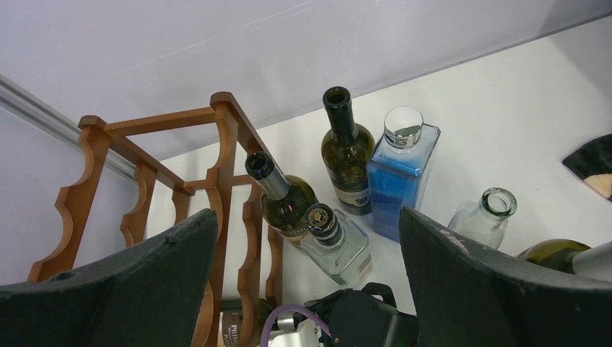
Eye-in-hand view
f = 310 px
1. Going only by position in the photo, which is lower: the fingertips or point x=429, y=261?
point x=429, y=261
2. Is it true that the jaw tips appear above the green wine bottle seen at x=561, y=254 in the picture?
yes
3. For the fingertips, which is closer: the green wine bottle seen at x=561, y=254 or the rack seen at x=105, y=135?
the green wine bottle
